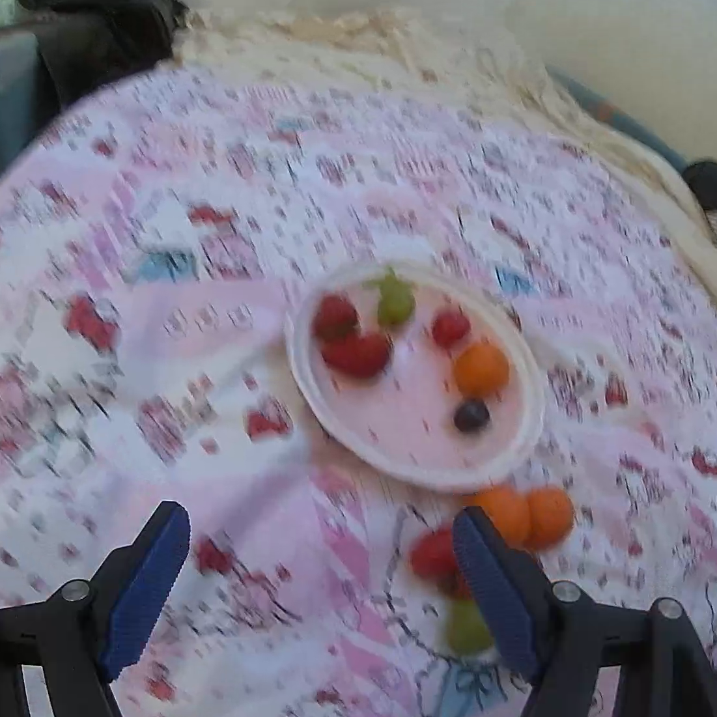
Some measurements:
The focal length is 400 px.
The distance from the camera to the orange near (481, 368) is 10.7 inches.
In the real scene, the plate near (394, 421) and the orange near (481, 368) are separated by 3.0 inches, point to point.
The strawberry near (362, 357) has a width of 1.2 inches.
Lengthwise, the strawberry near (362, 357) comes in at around 1.8 inches.
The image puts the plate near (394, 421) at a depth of 10.6 inches.
